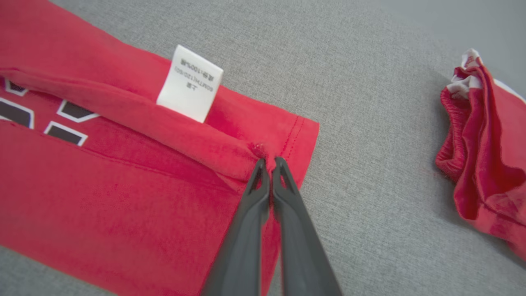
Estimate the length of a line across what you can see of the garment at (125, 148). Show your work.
True size ≈ 15.2 cm
Edge pixels: (68, 274), (166, 58)
Apparent size = √((166 - 68)² + (274 - 58)²) = 237 px
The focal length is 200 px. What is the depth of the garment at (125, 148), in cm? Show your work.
Depth = focal length × true size / apparent size = 200 × 15.2 / 237 = 12.8 cm
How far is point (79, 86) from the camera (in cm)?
12.8
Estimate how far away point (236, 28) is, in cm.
18.7
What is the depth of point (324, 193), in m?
0.152
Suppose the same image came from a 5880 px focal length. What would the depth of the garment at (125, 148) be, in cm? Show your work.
Depth = focal length × true size / apparent size = 5880 × 15.2 / 237 = 377.1 cm
